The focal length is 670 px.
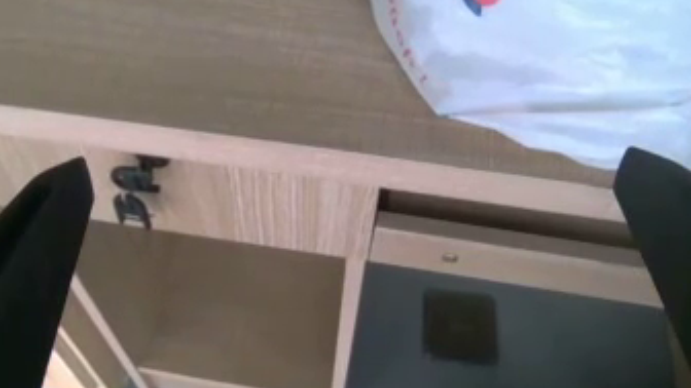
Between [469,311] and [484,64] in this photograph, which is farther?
[469,311]

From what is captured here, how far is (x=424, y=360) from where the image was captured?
1043 millimetres

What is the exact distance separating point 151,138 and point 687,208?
0.319 metres

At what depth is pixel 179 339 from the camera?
36.04 inches

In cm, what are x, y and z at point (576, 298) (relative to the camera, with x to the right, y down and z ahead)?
(37.2, 17.1, 112.5)

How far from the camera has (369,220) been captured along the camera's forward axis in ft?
1.493

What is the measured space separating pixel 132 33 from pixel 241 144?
0.109 m

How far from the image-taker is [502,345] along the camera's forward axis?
1.064m

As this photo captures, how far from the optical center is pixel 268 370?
35.64 inches

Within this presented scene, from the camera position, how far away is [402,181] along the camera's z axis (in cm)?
38.1

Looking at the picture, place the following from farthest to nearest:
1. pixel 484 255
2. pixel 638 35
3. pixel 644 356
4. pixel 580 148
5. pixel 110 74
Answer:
pixel 644 356 > pixel 484 255 > pixel 110 74 > pixel 580 148 > pixel 638 35

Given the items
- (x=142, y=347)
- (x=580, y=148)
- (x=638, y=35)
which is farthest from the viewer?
(x=142, y=347)

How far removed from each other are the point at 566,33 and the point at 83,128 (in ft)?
0.861

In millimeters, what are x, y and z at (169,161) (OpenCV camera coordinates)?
(-111, -20, 417)

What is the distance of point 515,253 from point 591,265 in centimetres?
5.3

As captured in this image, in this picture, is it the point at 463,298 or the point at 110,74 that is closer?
the point at 110,74

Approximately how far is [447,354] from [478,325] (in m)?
0.072

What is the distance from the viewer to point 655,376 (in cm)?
105.4

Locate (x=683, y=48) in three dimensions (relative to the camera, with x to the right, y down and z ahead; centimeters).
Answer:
(15.5, -6.7, 32.6)

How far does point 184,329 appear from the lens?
0.924 meters

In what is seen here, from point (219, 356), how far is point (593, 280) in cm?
56.5

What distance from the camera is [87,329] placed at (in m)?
0.795

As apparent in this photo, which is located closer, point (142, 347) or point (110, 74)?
point (110, 74)
